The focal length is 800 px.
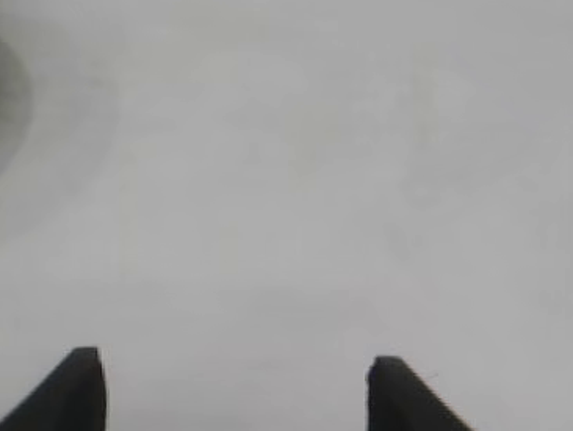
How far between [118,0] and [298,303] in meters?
0.27

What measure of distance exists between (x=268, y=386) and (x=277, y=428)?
0.02m

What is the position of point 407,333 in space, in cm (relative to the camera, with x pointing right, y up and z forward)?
(5.7, -5.6, 38.6)

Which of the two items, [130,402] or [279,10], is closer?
[130,402]

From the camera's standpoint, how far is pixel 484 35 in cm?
52.8

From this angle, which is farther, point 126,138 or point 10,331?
point 126,138

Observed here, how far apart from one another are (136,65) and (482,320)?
10.33 inches

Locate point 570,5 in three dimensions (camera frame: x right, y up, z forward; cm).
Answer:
(18.9, 14.0, 54.8)

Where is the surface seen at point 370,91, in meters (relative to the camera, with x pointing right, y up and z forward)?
(0.051, 0.076, 0.493)

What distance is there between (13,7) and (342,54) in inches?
8.86

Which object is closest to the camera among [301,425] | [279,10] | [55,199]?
[301,425]

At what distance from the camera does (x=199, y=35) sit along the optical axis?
52.3 centimetres

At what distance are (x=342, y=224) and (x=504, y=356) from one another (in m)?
0.10

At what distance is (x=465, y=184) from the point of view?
447mm

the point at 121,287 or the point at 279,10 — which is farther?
the point at 279,10

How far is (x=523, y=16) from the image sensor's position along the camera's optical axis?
540 millimetres

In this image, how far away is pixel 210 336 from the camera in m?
0.38

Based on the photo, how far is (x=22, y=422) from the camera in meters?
0.10

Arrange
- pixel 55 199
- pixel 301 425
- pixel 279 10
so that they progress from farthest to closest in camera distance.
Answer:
1. pixel 279 10
2. pixel 55 199
3. pixel 301 425

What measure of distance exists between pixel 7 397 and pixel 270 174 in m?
0.18

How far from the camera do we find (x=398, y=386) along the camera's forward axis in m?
0.11

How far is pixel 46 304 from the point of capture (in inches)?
15.30

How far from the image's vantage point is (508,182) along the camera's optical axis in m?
0.45
